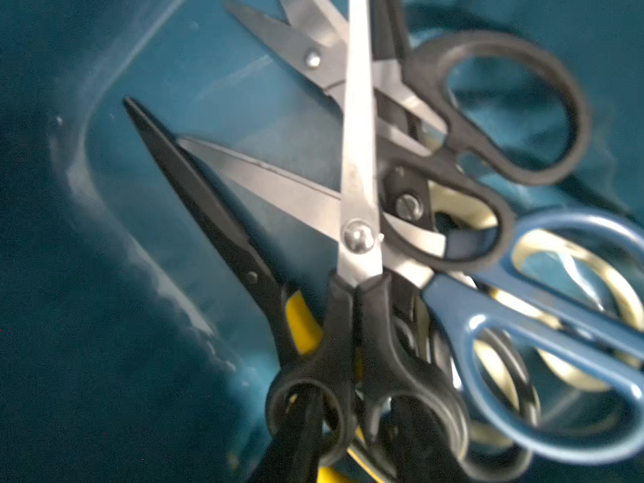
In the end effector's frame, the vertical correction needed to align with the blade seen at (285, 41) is 103 mm up.
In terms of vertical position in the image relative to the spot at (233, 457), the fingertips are further up.
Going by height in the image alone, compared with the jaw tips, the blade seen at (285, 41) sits higher.
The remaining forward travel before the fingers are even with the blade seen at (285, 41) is 46 mm.
